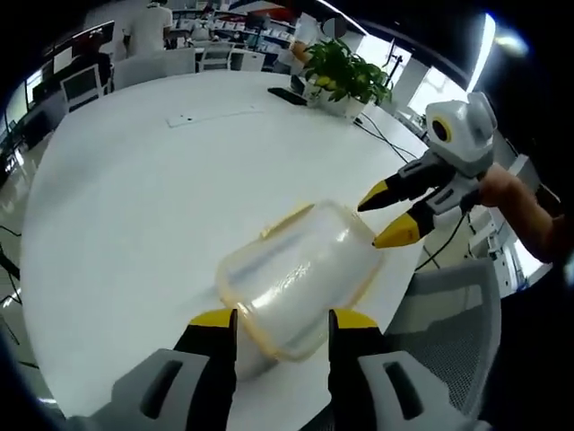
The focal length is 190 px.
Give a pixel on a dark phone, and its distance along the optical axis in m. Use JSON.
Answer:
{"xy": [287, 92], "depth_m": 0.655}

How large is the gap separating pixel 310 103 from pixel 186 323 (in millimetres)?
812

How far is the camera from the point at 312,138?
46.8cm

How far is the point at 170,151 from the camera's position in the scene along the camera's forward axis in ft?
0.972

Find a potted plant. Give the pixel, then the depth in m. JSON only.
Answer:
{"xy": [345, 76], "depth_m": 0.523}

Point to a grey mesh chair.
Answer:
(453, 310)

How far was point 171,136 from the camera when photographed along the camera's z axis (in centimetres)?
32.3

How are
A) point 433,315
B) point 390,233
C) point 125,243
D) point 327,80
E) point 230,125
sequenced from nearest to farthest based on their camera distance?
1. point 390,233
2. point 125,243
3. point 433,315
4. point 230,125
5. point 327,80

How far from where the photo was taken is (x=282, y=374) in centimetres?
15.9

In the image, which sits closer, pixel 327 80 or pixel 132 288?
pixel 132 288

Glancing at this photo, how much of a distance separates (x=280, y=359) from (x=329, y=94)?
31.80 inches

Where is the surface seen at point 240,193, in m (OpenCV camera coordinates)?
(-0.066, -0.044, 0.286)

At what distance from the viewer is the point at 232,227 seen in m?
0.248

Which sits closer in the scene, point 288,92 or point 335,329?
point 335,329

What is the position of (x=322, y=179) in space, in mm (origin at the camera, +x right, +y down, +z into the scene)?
(78, -86, 370)

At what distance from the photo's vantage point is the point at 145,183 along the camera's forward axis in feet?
0.793

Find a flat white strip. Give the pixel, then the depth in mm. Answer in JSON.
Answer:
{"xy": [215, 115], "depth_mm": 412}

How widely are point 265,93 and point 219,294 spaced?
71.3cm

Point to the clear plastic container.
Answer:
(296, 274)

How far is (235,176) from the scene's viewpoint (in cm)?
30.3

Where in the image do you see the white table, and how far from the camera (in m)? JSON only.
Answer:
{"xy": [134, 207], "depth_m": 0.213}

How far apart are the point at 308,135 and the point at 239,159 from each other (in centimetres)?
23.9

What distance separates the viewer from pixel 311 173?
0.369 m
